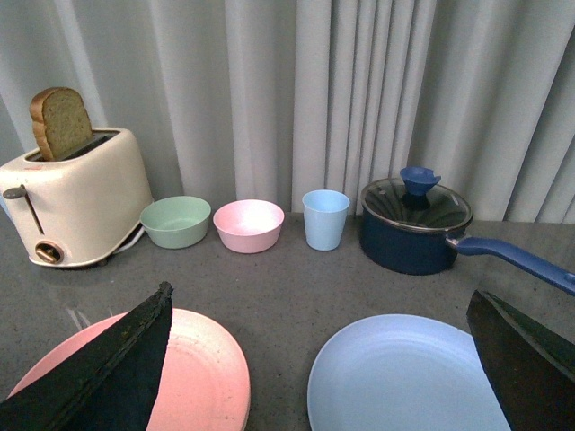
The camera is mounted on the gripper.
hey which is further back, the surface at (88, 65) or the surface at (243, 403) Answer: The surface at (88, 65)
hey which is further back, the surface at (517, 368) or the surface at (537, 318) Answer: The surface at (537, 318)
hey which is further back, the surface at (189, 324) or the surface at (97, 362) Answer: The surface at (189, 324)
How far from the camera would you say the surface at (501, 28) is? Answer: Approximately 53 cm
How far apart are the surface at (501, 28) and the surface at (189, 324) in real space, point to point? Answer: Approximately 60 cm
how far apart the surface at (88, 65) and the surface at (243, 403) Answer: Approximately 56 cm
